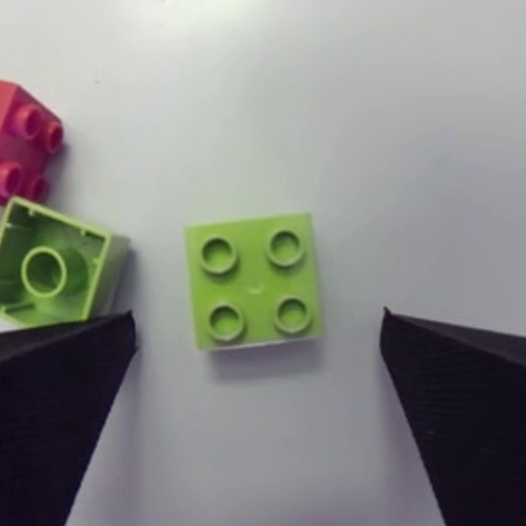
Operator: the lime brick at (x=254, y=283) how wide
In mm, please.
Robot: 31 mm
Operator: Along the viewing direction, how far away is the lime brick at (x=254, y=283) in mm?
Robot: 104 mm
